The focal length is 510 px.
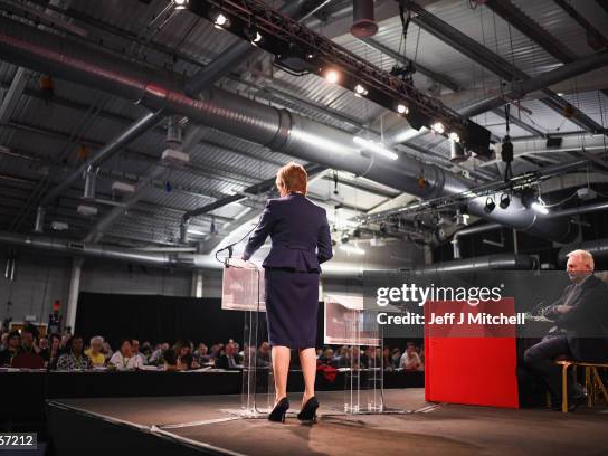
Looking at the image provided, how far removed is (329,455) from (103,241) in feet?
50.9

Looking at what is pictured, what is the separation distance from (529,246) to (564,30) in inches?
369

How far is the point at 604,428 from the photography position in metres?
2.71

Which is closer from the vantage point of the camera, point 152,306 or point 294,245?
point 294,245

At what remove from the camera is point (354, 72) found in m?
5.96

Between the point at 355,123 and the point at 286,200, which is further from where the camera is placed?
the point at 355,123

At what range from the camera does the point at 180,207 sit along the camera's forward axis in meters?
13.4

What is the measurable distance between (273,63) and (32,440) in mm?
4237

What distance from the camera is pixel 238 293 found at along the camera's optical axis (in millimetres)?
3143

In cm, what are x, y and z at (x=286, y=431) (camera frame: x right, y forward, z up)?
(-8, 230, -93)

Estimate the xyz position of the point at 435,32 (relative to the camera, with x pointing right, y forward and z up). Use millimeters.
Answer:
(1729, 6672, 2568)

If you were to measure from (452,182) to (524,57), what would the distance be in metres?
3.03

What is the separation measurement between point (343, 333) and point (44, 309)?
48.1ft

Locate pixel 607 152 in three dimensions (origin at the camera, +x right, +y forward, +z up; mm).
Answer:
(6025, 10074, 1497)

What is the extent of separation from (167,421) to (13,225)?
14.3m

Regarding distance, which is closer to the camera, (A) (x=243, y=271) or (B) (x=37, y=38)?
(A) (x=243, y=271)

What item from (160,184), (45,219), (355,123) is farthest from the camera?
(45,219)

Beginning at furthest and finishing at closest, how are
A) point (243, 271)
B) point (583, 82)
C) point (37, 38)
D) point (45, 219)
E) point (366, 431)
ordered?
point (45, 219)
point (583, 82)
point (37, 38)
point (243, 271)
point (366, 431)

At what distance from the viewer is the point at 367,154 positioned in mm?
7821

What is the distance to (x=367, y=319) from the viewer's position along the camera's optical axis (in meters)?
3.60

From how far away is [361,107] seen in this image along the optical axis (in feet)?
28.7

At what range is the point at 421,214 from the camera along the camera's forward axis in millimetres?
13373

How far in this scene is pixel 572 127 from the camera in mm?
9350
